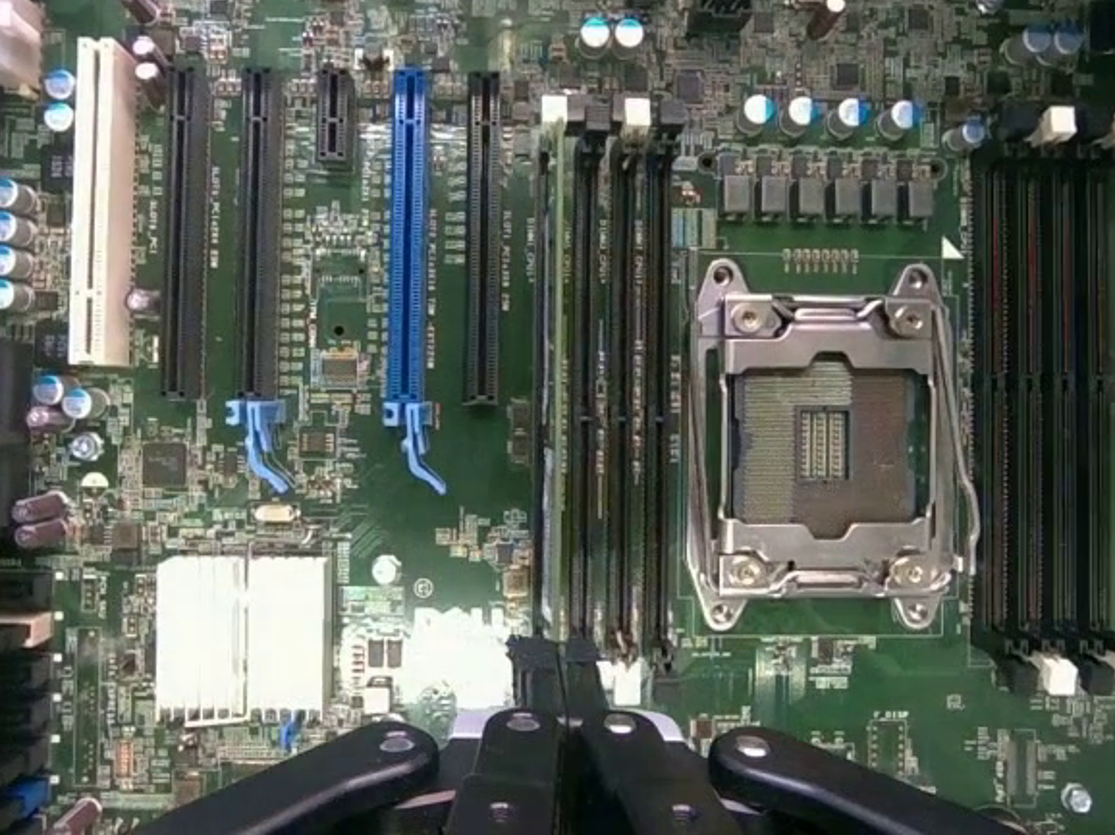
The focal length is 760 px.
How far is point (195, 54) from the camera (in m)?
0.21
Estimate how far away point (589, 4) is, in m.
0.21
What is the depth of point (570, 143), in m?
0.21
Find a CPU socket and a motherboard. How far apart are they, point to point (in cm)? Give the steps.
CPU socket: at (830, 477), depth: about 21.0 cm
Motherboard: at (637, 284), depth: about 21.1 cm
Offset in the image plane: about 7.6 cm
Depth offset = 21.1 - 21.0 = 0.1 cm
Distance = sqrt(offset in the image plane^2 + depth offset^2) = sqrt(7.6^2 + 0.1^2) = 7.6 cm
